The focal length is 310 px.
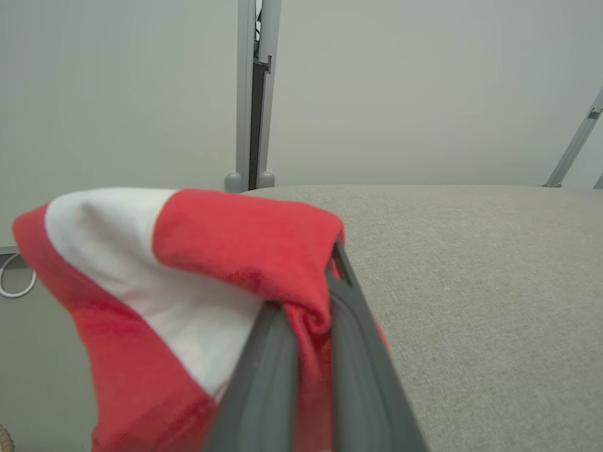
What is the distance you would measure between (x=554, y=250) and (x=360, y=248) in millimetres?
270

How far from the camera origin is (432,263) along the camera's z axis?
13.10 inches

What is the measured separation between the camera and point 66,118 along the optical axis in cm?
58.3

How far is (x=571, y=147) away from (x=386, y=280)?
119.1 cm

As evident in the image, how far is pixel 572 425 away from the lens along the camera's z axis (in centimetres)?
19.8

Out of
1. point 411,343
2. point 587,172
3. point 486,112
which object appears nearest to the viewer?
point 411,343

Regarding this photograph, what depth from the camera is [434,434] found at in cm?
19.3

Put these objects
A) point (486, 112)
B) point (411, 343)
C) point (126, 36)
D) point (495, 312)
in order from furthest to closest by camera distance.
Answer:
point (486, 112) → point (126, 36) → point (495, 312) → point (411, 343)

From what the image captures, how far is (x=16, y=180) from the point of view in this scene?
616mm

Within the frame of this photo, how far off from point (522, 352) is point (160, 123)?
0.691m

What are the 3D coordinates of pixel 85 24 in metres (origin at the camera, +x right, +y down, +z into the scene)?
(-0.362, -0.338, 0.513)

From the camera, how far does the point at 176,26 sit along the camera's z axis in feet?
1.806

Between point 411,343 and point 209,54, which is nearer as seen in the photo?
point 411,343

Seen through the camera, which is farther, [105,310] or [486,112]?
[486,112]

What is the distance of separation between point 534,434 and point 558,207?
46.6 cm

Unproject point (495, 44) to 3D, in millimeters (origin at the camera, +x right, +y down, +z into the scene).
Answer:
(489, -459, 727)

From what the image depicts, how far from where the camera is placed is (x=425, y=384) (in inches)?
8.66

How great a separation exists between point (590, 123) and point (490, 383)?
4.060 ft

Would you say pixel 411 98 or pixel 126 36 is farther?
pixel 411 98

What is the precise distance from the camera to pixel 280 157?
762 mm

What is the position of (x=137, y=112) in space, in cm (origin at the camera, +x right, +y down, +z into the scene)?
(-32.0, -22.4, 61.3)

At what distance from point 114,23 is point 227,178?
35.3 cm

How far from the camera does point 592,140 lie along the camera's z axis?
39.09 inches
